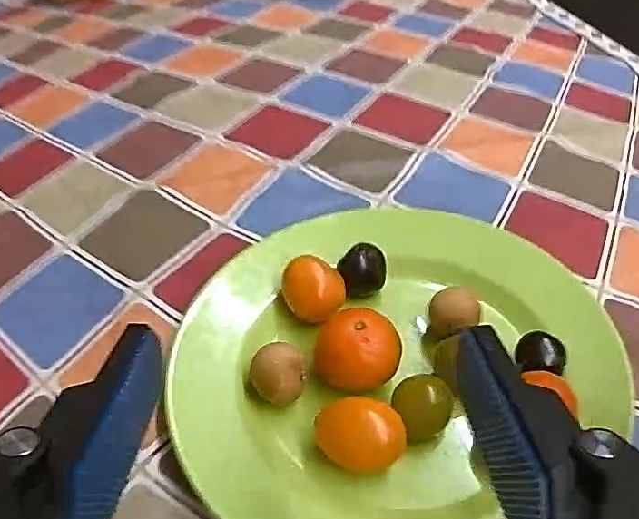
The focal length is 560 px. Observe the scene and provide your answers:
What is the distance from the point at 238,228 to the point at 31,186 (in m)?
0.18

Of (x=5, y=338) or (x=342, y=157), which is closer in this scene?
(x=5, y=338)

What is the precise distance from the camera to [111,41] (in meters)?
0.60

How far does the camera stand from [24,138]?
440 mm

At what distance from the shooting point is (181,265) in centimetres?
32.7

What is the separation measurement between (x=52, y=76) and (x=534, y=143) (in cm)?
49.4

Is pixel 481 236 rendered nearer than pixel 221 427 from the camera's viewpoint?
No

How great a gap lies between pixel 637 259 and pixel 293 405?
24.0 cm

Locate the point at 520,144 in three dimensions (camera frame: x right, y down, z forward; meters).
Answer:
(0.162, -0.089, 0.423)

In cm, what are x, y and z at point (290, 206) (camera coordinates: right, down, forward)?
(-1.9, -3.5, 36.7)

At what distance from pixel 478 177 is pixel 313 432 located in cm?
24.2

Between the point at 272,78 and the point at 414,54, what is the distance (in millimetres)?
157

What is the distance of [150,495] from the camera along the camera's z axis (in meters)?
0.22

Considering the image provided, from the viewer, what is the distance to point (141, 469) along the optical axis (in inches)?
9.10

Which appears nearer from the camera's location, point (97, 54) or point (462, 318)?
point (462, 318)

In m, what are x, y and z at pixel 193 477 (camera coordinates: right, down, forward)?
(-0.050, 0.089, 0.209)

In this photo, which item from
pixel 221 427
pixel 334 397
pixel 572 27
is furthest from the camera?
pixel 572 27

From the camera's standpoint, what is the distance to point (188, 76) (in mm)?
517

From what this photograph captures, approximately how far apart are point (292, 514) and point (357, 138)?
0.30 m

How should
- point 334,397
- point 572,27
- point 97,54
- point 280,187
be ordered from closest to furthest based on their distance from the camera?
point 334,397 < point 280,187 < point 97,54 < point 572,27

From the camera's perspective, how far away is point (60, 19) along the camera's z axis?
682 mm

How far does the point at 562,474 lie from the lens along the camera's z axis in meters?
0.08

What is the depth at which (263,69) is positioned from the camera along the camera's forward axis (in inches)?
20.75
